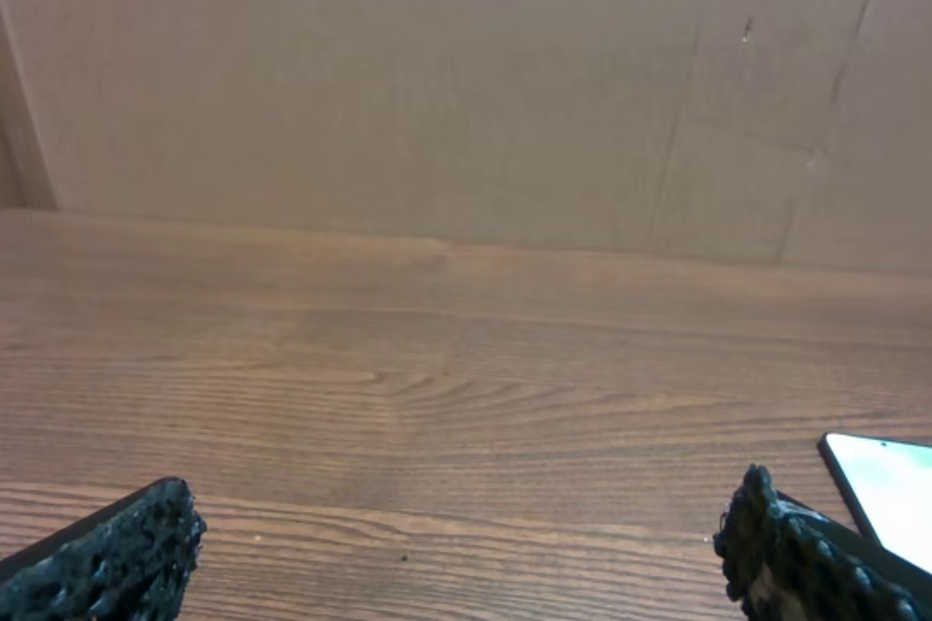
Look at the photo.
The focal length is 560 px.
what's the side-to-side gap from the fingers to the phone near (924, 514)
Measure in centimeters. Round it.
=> right 25 centimeters
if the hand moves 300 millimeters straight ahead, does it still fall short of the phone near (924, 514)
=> nope
